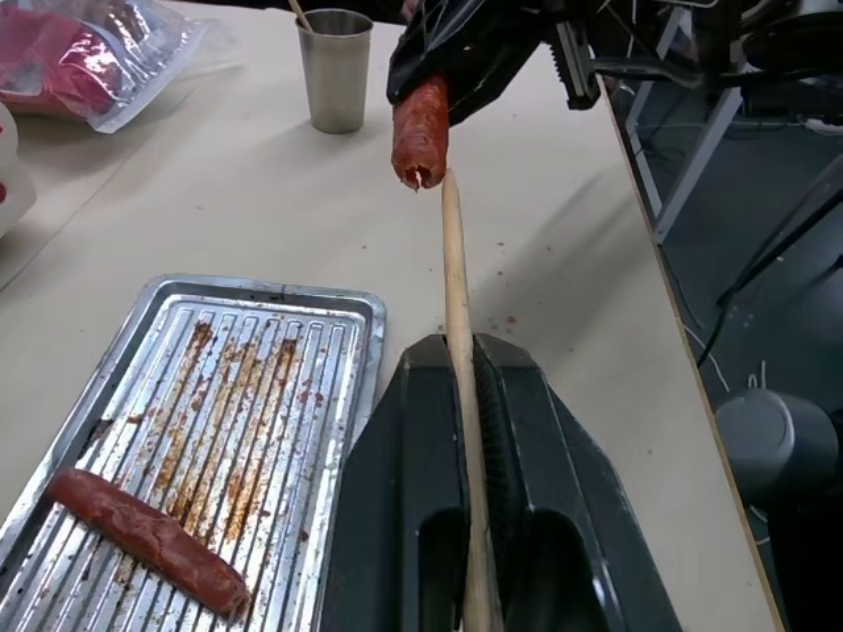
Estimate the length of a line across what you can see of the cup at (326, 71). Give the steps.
Physical size ≈ 5.1 cm
Opposite edges: (304, 71), (366, 71)
Size in the image = 366 - 304 = 62 px
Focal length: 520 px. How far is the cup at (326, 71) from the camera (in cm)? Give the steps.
Depth = focal length * physical size / size in the image = 520 * 5.1 / 62 = 42.8 cm
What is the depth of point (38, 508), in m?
0.206
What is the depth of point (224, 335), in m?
0.277
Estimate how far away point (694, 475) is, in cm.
25.2
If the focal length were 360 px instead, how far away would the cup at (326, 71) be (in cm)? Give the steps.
Depth = focal length * physical size / size in the image = 360 * 5.1 / 62 = 29.6 cm
